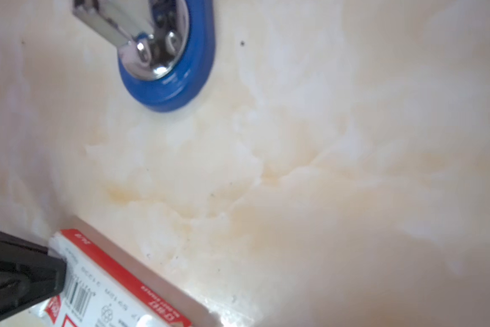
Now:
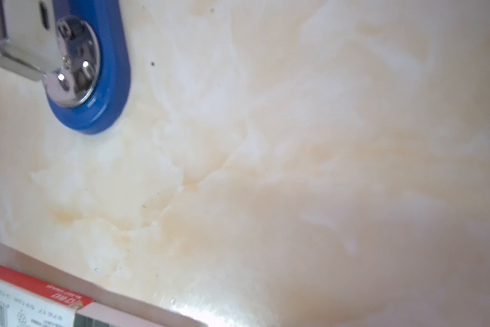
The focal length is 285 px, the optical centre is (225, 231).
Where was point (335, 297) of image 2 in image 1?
[428, 319]
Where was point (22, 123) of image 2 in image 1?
[82, 93]
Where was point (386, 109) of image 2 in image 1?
out of view
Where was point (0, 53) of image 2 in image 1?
[94, 10]
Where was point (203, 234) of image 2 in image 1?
[278, 233]
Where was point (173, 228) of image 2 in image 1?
[244, 222]
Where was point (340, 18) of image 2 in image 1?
[479, 14]
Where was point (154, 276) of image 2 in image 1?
[215, 270]
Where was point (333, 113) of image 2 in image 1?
[454, 119]
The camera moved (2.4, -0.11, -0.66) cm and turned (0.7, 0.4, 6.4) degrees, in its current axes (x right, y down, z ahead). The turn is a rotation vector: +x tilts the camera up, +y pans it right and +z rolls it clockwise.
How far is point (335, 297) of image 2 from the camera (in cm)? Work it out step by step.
In image 1: (428, 319)
Lens distortion: small, but non-square pixels can throw off triangulation
Depth by eye ~ 8.3 cm
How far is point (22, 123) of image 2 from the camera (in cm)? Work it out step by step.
In image 1: (82, 93)
Lens distortion: small, but non-square pixels can throw off triangulation
Depth by eye ~ 12.9 cm
